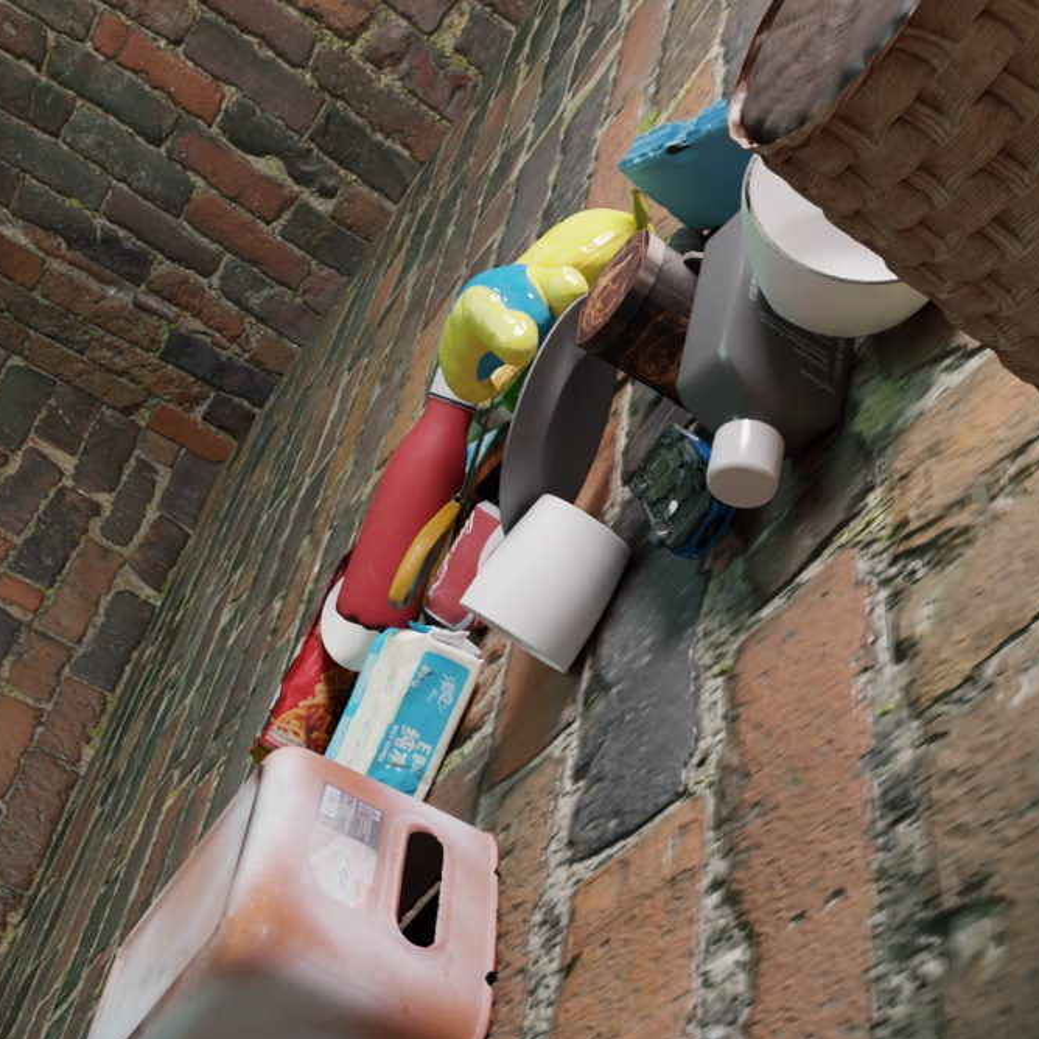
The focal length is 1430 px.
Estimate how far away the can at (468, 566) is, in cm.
110.5
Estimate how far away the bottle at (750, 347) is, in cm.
76.9
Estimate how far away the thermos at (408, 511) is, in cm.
121.8
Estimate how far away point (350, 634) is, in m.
1.265
